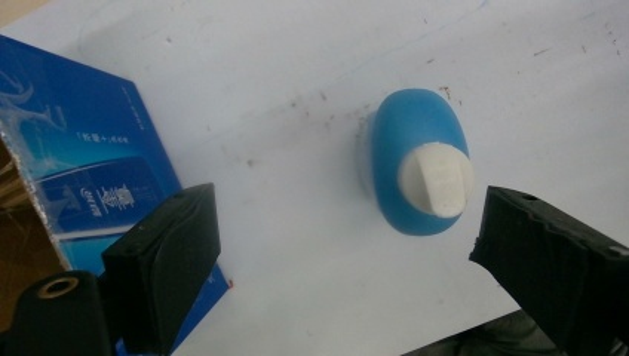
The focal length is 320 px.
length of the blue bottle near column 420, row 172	3.2 inches
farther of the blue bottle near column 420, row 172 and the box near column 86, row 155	the box
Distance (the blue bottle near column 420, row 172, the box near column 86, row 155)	9.1 inches
